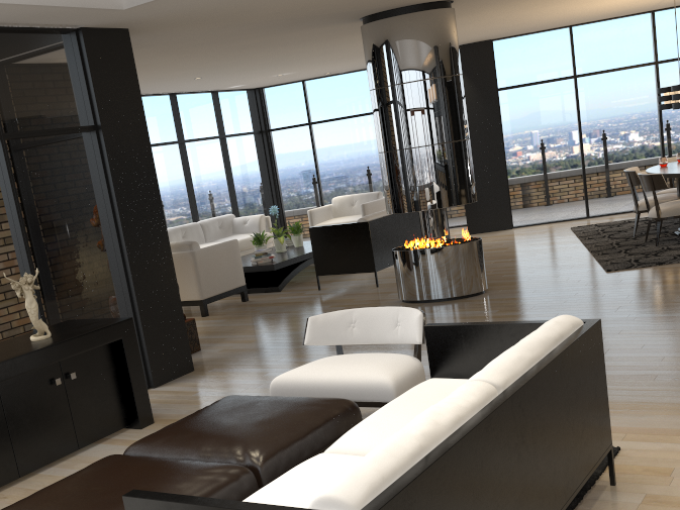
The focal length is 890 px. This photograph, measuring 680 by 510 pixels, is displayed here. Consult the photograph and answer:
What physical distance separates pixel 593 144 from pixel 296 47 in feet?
17.0

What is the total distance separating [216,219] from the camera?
13.5 meters

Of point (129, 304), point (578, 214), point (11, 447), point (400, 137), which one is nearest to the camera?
point (11, 447)

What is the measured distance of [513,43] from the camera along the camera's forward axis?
43.3 ft

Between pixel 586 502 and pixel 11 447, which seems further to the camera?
pixel 11 447

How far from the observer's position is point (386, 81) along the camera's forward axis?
850 cm

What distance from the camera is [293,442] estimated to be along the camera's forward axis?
3775 millimetres

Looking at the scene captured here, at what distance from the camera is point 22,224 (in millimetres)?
6043

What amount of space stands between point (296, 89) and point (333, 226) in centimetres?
538

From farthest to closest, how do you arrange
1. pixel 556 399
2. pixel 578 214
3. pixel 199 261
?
pixel 578 214 > pixel 199 261 > pixel 556 399

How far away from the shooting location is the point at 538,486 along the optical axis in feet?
10.0

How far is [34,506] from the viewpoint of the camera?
10.8ft

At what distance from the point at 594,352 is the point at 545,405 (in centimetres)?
62

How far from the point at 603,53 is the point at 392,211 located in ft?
19.2

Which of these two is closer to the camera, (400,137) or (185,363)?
(185,363)

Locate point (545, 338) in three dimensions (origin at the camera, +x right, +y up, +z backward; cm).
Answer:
(78, -32, -340)

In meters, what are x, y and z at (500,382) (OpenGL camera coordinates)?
(0.54, -0.43, -2.97)

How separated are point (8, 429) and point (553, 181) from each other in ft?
32.7

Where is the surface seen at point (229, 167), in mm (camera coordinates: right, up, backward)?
(-1750, 1382, -14304)

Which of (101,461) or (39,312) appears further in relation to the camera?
(39,312)

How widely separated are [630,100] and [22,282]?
9.99m

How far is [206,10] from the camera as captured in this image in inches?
267

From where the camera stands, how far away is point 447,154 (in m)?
8.46
